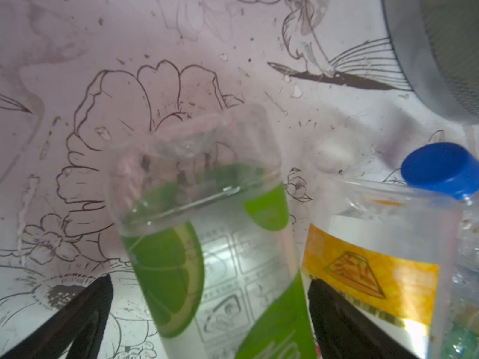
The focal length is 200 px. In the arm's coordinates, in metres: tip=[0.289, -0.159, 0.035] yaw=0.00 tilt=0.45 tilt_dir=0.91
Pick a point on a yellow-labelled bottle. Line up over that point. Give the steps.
Yellow-labelled bottle: pixel (368, 279)
Where the gripper would land: (211, 289)
Offset right in the picture ≈ 0.068 m
Offset up in the picture ≈ 0.006 m
Picture right, in the arm's axes = (cos(yaw), sin(yaw)) = (cos(0.00), sin(0.00)) = (1.000, 0.000)
Picture up, in the arm's axes = (-sin(yaw), cos(yaw)) = (0.000, 1.000)
Move = offset right × picture right + offset up × picture up = 0.068 × (1.000, 0.000) + 0.006 × (0.000, 1.000) = (0.068, 0.006) m
Target = tip + move = (0.289, -0.159) + (0.068, 0.006) = (0.357, -0.153) m
Length of the move = √(0.068² + 0.006²) = 0.068 m
Already lined up (within 0.02 m)? 0.068 ≥ 0.02, so no
